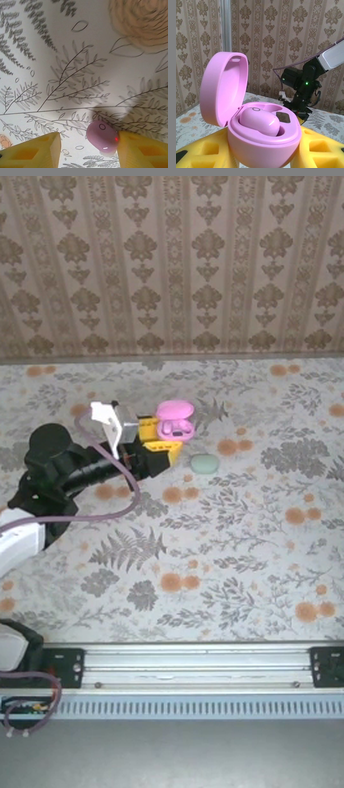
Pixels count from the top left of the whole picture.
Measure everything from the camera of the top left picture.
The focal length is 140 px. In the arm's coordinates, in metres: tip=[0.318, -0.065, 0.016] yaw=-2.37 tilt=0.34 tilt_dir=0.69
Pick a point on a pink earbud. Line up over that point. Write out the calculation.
Pink earbud: pixel (102, 137)
Going straight down, the gripper lands at: (88, 137)
Gap right in the picture: about 0.010 m
Gap up in the picture: about 0.006 m
Picture right, in the arm's axes = (cos(yaw), sin(yaw)) = (cos(-2.37), sin(-2.37)) = (-0.717, -0.697)
Picture up, in the arm's axes = (-sin(yaw), cos(yaw)) = (0.697, -0.717)
Move = gap right * picture right + gap up * picture up = 0.010 * (-0.717, -0.697) + 0.006 * (0.697, -0.717) = (-0.003, -0.011) m
Target = tip + move = (0.318, -0.065) + (-0.003, -0.011) = (0.315, -0.076) m
Length of the move = sqrt((-0.003)^2 + (-0.011)^2) = 0.011 m
Lined up to begin with (within 0.02 m)? 0.011 < 0.02, so yes
